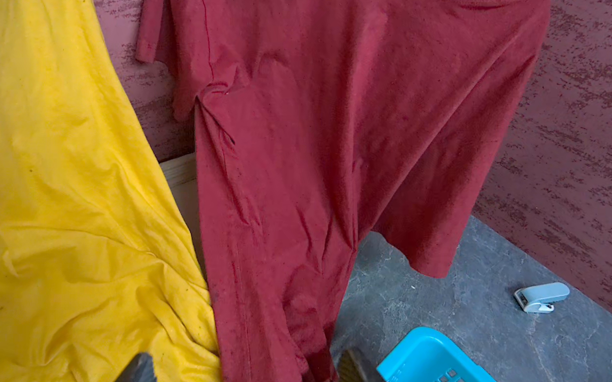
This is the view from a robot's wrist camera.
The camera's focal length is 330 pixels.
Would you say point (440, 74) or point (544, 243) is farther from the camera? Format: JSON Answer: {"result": "point (544, 243)"}
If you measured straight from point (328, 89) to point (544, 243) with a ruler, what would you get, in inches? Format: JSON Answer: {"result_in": 22.8}
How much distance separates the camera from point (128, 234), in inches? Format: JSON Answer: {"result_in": 13.9}
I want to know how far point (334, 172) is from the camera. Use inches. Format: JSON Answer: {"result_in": 18.4}
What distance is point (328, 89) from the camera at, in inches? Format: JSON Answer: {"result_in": 16.9}
